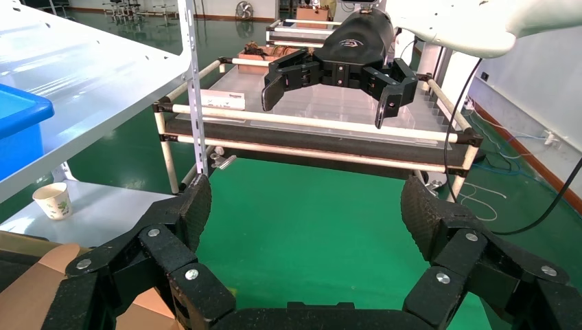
**Point (188, 130) — depth? Answer in cm.**
107.7 cm.

**closer one? point (165, 185) / point (318, 139)**
Point (318, 139).

**Find the distance between point (22, 85) and point (168, 102). Answer in cm.**
59.6 cm.

